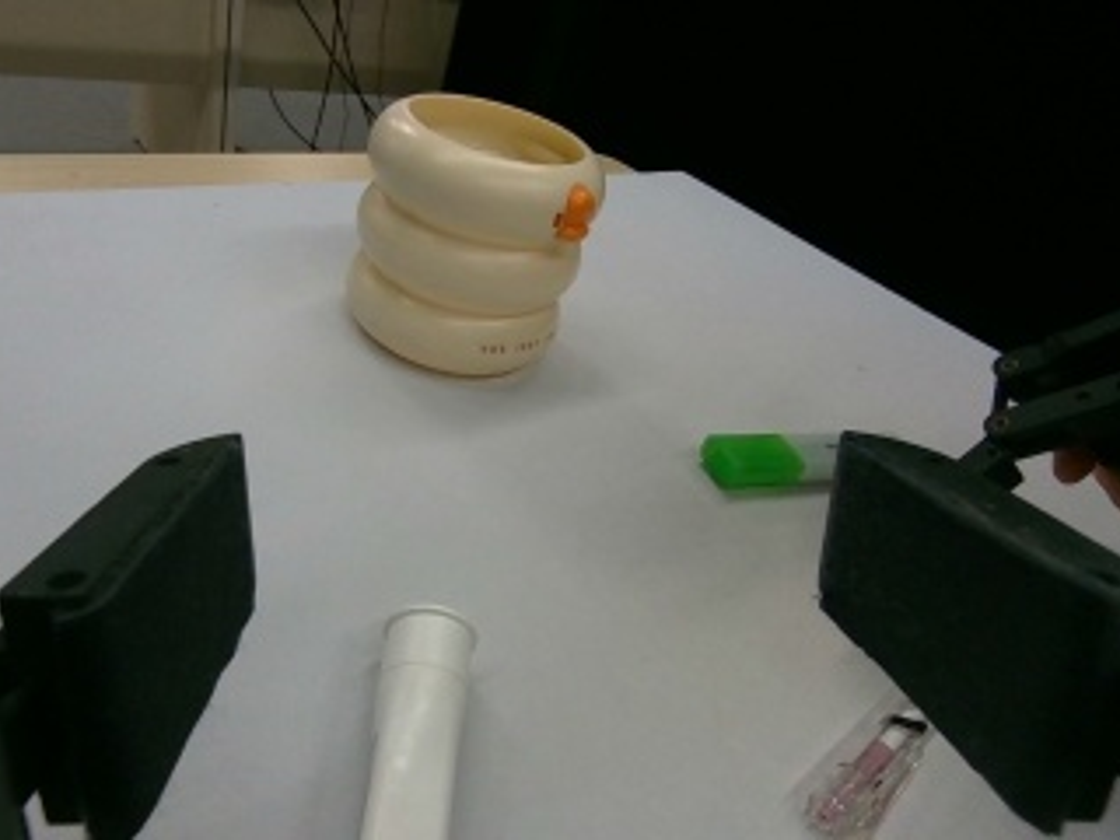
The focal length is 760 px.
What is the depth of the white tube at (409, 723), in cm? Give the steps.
Actual size ≈ 2.3 cm
Opposite edges: (375, 719), (465, 731)
Size in the image = √((465 - 375)² + (731 - 719)²) = 91 px
Depth = focal length · actual size / size in the image = 760 · 2.3 / 91 = 19.2 cm
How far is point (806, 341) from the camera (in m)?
0.471
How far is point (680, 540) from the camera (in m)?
0.294
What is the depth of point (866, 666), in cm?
26.5
